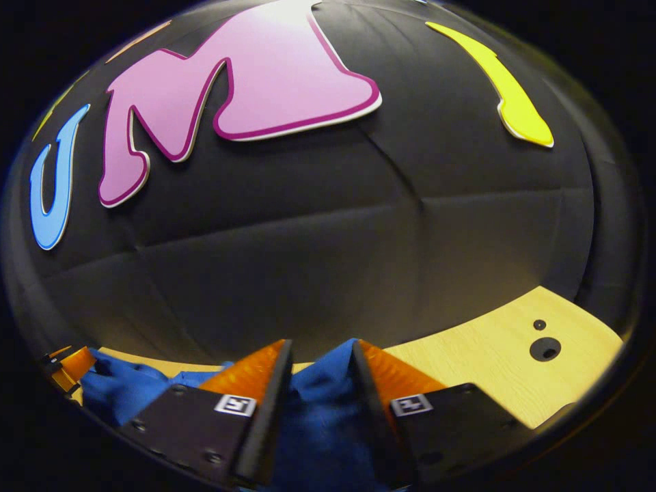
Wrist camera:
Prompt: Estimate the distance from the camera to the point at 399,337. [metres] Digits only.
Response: 0.272

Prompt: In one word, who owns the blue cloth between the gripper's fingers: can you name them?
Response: Unknown

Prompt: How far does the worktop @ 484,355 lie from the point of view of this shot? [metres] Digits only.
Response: 0.202

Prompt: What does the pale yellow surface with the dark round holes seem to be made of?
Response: It seems to be made of wood or a wood-look board.

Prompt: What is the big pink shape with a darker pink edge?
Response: A letter M

